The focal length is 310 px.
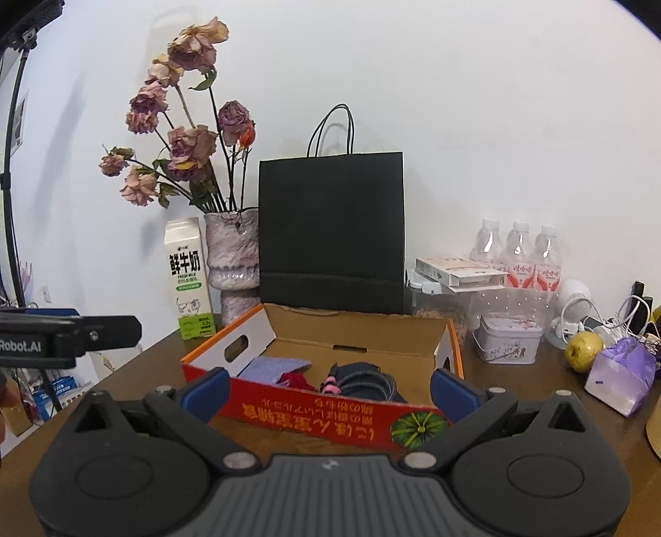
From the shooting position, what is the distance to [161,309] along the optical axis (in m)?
0.80

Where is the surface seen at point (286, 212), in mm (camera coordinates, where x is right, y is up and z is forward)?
(-77, 146, 507)

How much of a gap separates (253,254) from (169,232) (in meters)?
0.18

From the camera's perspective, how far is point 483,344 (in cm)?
46.5

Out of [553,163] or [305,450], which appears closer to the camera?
[305,450]

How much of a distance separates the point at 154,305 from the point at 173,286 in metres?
0.35

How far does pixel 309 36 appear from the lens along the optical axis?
478mm

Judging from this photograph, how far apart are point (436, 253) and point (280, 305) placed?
1.023 feet

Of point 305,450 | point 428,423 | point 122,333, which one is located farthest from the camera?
point 305,450

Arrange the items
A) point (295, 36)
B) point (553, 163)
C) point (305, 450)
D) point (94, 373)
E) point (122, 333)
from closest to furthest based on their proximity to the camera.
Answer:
point (122, 333) → point (305, 450) → point (553, 163) → point (295, 36) → point (94, 373)

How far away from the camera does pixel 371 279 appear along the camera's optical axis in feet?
1.62

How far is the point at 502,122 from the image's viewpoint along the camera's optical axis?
1.467 feet

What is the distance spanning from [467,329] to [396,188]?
0.929 feet

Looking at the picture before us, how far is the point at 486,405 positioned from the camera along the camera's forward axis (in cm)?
7.6

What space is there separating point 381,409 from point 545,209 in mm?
504

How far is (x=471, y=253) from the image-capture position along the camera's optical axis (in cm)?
54.2

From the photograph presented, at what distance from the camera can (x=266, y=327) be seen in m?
0.55

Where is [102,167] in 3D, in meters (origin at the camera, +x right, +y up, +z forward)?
(-0.479, 0.271, 0.465)

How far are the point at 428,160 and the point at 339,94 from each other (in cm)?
21.9

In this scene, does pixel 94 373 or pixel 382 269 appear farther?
pixel 94 373

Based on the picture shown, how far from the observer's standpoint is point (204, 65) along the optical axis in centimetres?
30.2

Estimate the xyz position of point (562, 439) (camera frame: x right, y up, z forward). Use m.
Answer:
(0.055, -0.034, 0.052)
